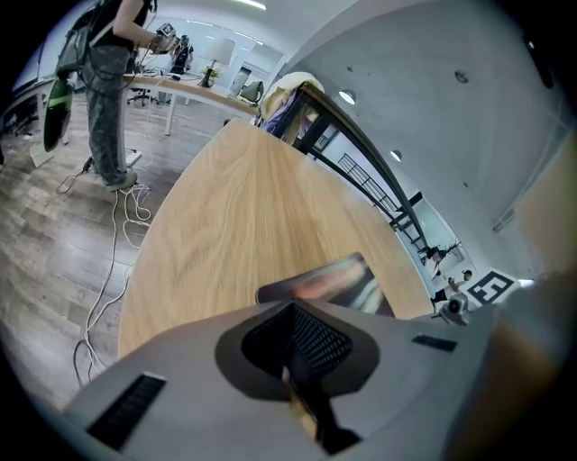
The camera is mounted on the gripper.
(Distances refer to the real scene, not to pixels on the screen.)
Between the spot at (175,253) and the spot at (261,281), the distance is 0.07 metres.
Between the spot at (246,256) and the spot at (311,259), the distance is 0.08 metres.
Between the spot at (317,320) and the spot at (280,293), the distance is 0.05 metres.
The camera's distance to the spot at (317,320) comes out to 0.07 metres.
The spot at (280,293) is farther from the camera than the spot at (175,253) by 0.03 metres.
